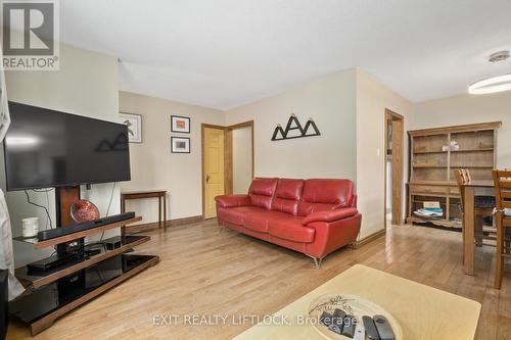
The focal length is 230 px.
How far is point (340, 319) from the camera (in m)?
1.039
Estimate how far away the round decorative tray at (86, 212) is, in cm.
217.6
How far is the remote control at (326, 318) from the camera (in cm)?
103.9
